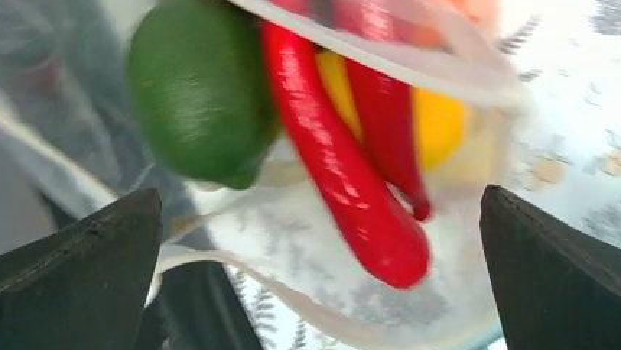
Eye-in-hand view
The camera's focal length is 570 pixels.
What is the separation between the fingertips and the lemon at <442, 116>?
~10.8 centimeters.
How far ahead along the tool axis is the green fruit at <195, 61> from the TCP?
~8.4 centimeters.
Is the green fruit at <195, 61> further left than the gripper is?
Yes.
